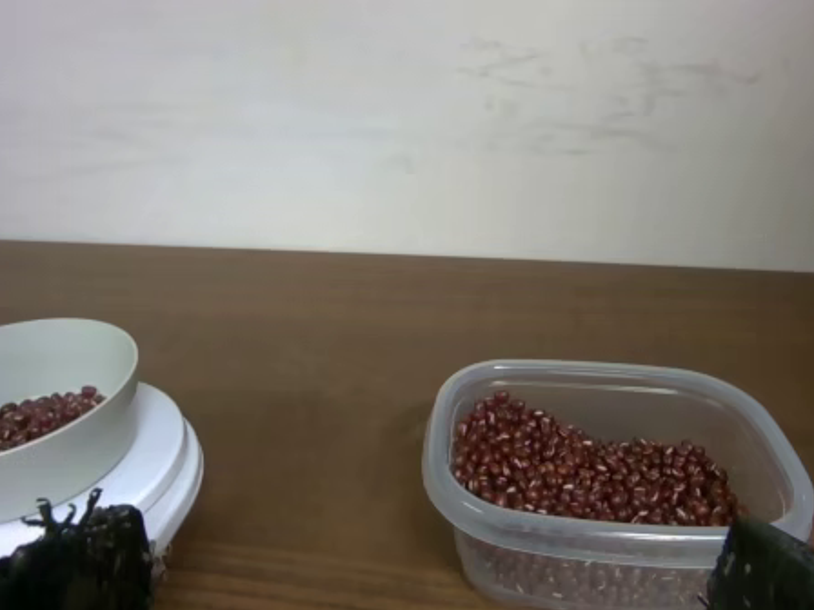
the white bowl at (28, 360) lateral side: left
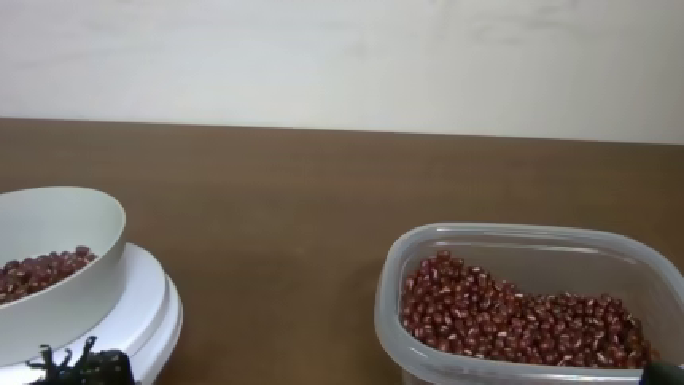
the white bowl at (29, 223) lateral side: left
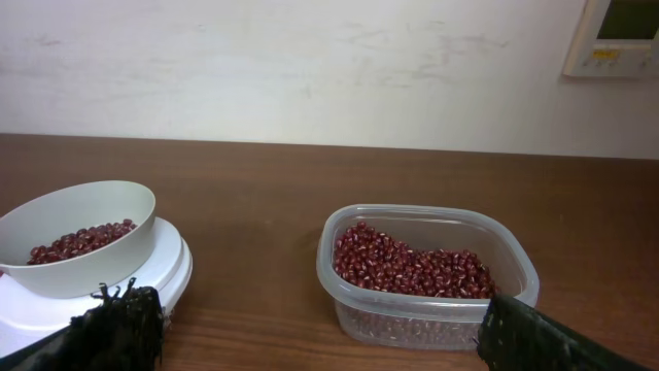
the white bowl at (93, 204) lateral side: left
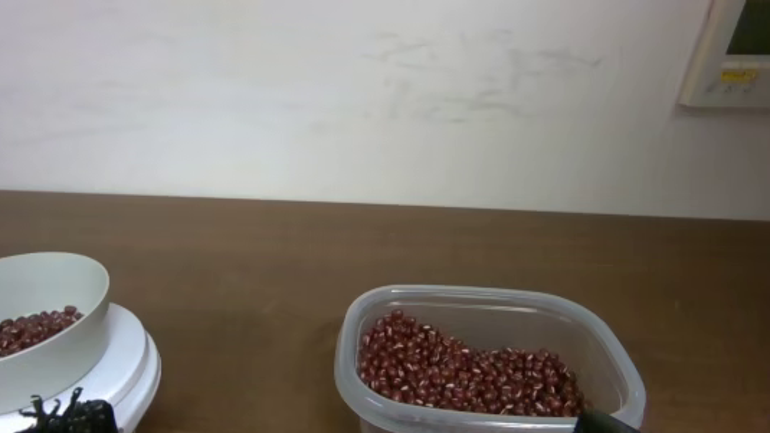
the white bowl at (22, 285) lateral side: left
